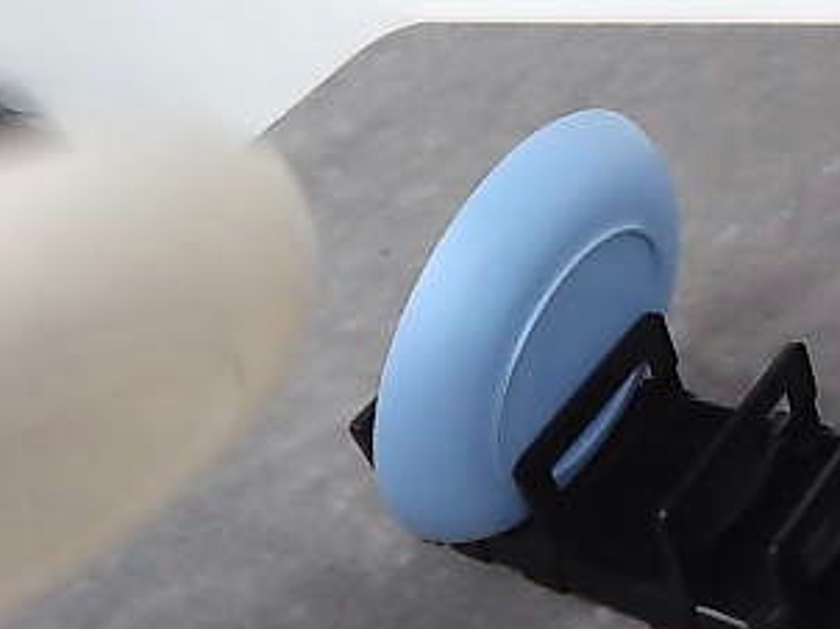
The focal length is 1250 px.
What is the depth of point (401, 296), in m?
0.799
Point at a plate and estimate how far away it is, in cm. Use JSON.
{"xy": [557, 254], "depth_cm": 47.7}
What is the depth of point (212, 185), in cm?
37.2
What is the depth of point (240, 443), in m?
0.743
